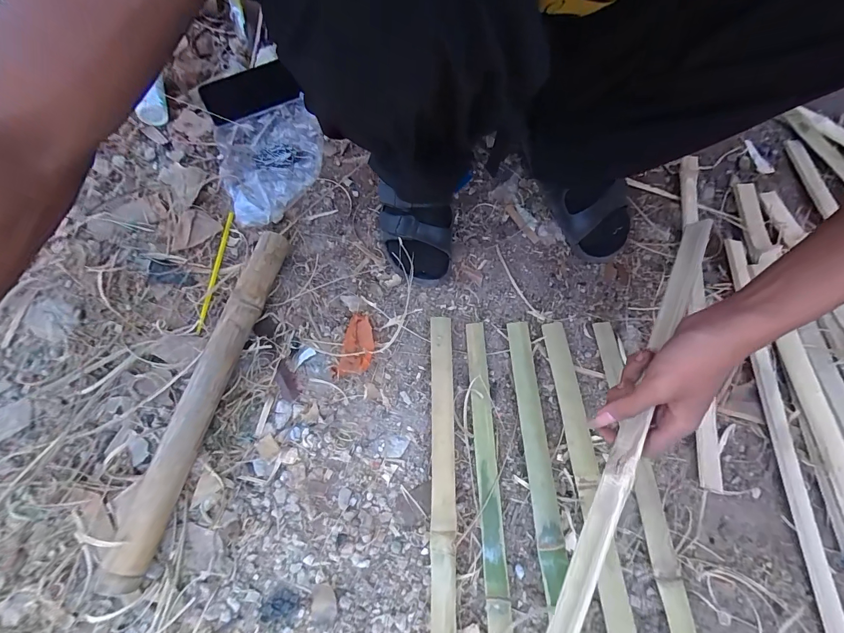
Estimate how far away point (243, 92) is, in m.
0.634
